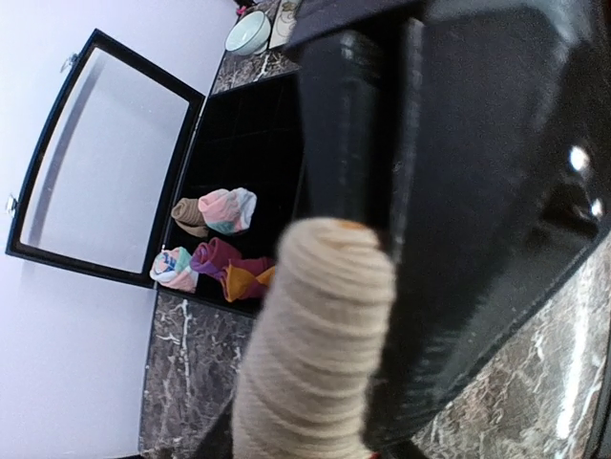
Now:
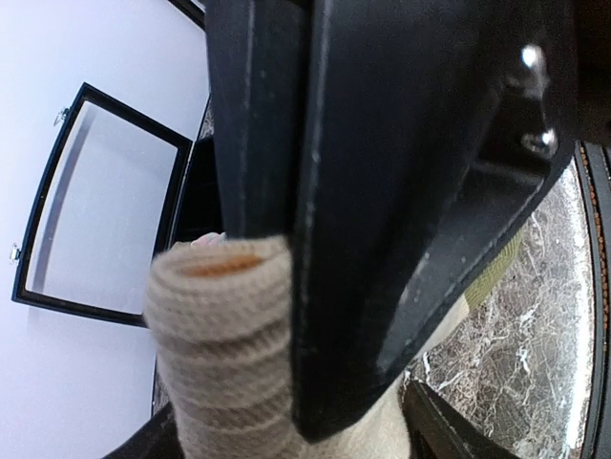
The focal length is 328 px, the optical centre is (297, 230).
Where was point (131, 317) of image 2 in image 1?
[129, 276]
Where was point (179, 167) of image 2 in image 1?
[190, 122]
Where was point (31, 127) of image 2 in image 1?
[36, 74]
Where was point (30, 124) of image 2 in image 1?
[35, 72]
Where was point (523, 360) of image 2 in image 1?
[538, 345]
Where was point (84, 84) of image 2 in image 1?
[95, 31]
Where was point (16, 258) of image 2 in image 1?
[12, 209]
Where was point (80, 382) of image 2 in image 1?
[73, 343]
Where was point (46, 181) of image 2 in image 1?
[49, 128]
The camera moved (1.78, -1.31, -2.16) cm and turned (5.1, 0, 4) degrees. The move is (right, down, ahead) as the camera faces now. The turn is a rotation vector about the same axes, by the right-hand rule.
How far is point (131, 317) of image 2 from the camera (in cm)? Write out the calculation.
Match in image 1: (129, 276)
Lens distortion: too large to triangulate
Depth by eye ≈ 47.0 cm
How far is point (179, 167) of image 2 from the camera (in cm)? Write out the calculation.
Match in image 1: (190, 122)
Lens distortion: too large to triangulate
Depth by eye ≈ 57.3 cm
